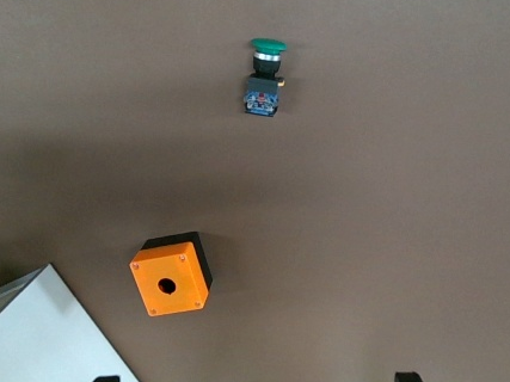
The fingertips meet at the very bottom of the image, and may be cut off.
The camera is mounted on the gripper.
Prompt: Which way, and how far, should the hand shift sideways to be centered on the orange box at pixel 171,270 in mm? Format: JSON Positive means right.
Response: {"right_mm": -126}

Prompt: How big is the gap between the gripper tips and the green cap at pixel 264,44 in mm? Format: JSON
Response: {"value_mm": 396}

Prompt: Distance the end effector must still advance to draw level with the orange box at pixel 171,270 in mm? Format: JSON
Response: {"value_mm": 383}

